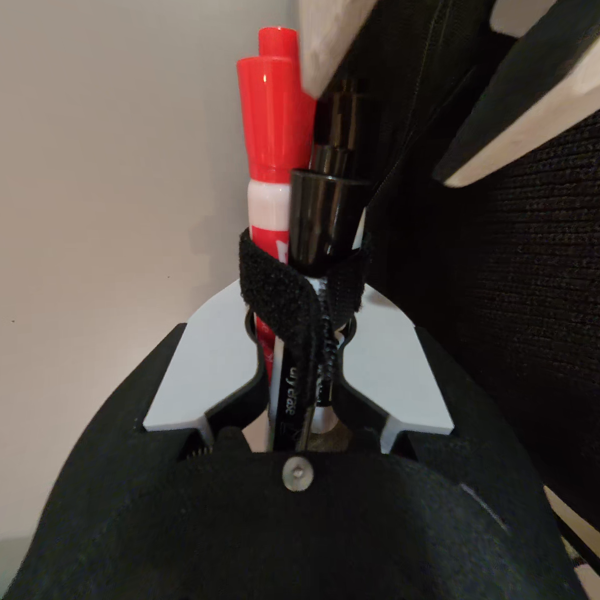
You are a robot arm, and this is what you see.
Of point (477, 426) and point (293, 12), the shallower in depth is point (477, 426).
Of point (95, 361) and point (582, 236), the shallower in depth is point (582, 236).
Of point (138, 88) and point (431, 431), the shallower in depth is point (431, 431).
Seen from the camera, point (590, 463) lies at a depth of five inches.
